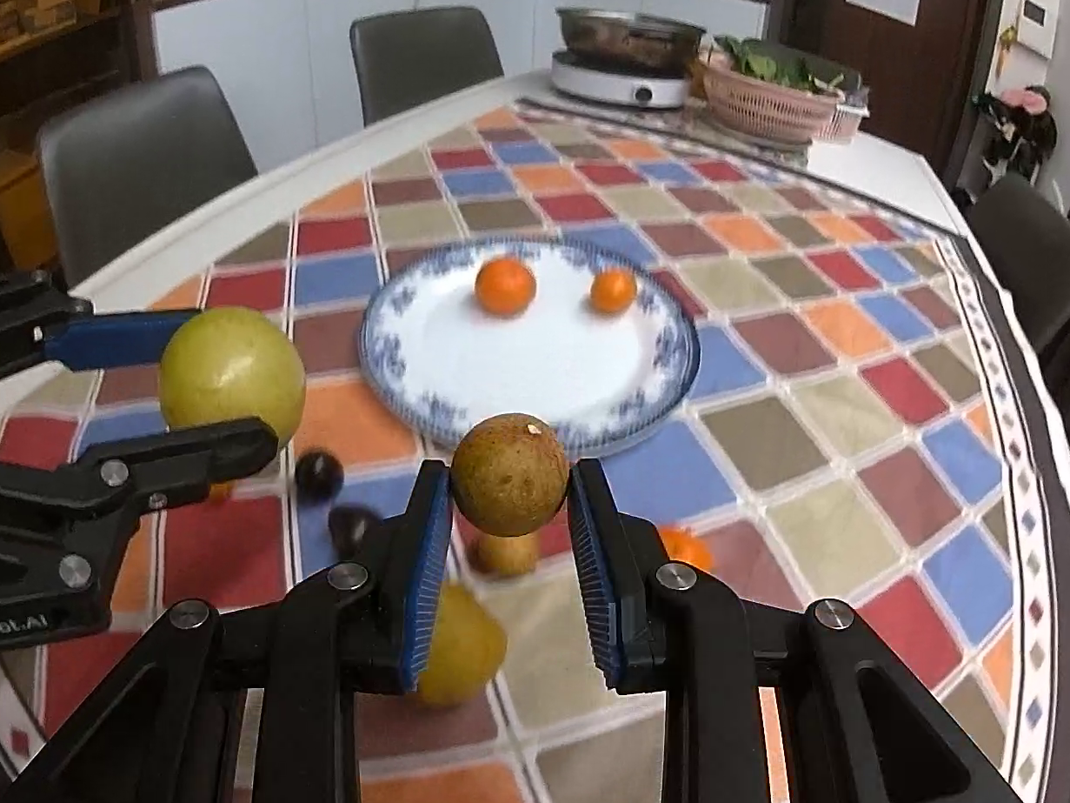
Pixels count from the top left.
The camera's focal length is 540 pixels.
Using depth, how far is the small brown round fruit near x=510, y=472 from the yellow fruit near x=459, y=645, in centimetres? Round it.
approx. 9 cm
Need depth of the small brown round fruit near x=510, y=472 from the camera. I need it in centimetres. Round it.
approx. 11 cm
